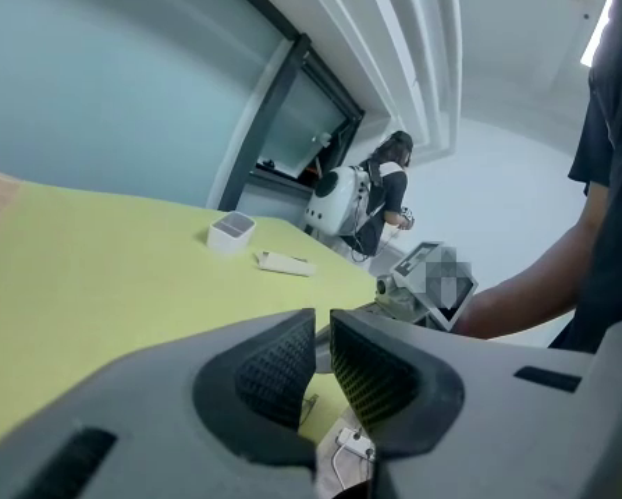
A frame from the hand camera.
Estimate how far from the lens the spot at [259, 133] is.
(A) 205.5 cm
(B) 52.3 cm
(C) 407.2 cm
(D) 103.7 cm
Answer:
D
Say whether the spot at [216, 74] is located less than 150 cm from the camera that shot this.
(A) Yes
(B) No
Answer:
A
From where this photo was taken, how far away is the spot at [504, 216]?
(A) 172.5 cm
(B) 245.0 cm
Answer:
A
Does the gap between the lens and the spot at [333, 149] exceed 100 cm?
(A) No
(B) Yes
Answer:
B
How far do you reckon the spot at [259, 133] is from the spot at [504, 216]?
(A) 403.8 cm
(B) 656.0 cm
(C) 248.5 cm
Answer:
C
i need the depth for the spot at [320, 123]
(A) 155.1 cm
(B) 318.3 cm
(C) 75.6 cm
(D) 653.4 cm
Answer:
A
